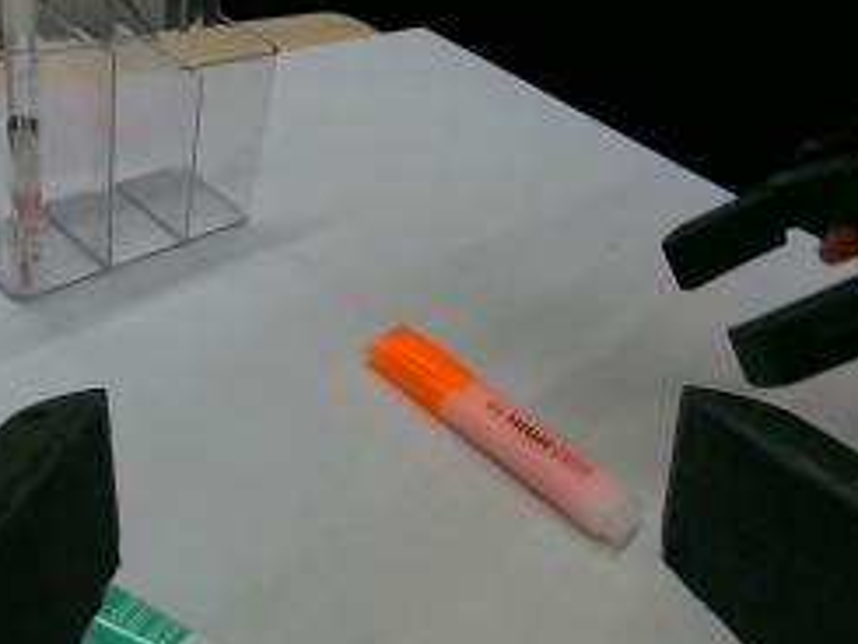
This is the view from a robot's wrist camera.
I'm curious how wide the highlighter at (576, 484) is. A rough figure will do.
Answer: 22 millimetres
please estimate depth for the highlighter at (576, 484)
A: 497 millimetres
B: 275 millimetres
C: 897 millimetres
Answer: B
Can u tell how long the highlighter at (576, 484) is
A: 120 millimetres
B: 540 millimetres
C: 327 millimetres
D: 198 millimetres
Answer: A
